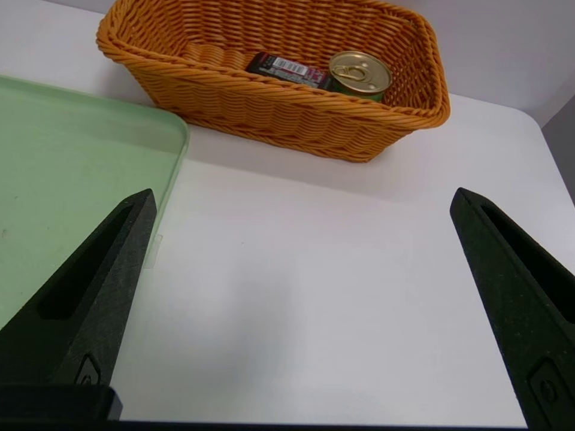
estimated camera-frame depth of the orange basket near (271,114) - 34 cm
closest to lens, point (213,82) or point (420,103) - point (213,82)
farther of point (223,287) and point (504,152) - point (504,152)
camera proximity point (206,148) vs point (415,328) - point (415,328)
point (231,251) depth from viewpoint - 30 cm
